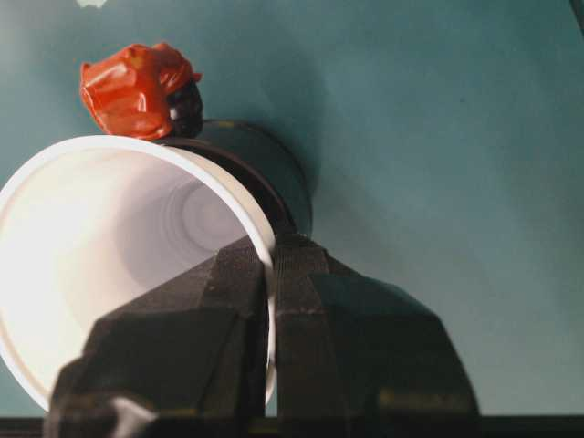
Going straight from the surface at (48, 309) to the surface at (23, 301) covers 0.007 m.
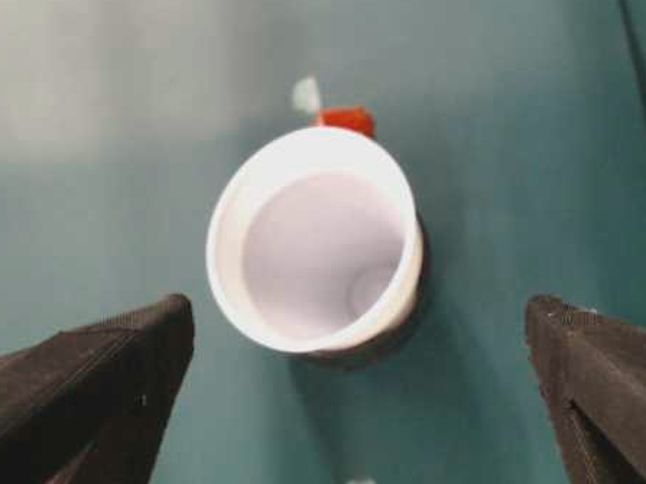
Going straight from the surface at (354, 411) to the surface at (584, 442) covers 0.285 m.
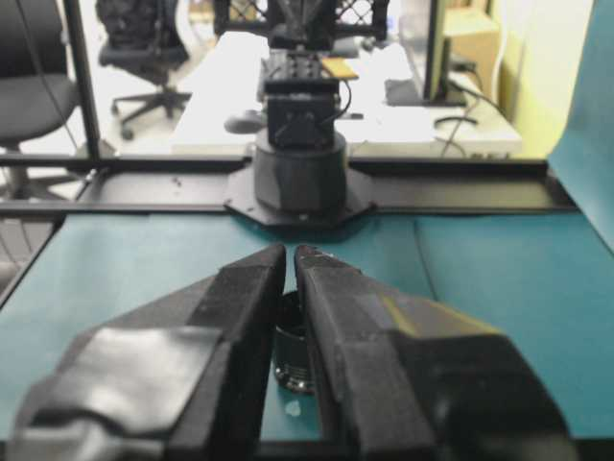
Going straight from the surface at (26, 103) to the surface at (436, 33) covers 1.594 m.
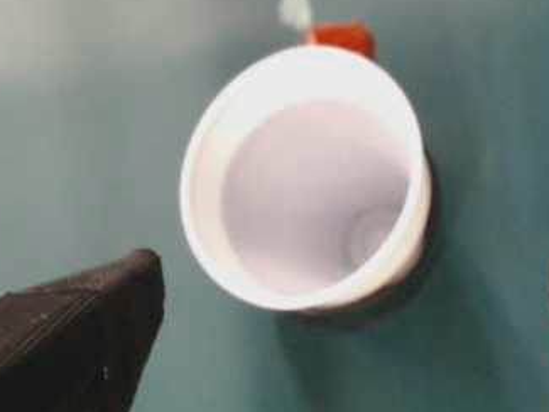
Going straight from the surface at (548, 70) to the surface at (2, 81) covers 0.217 m.
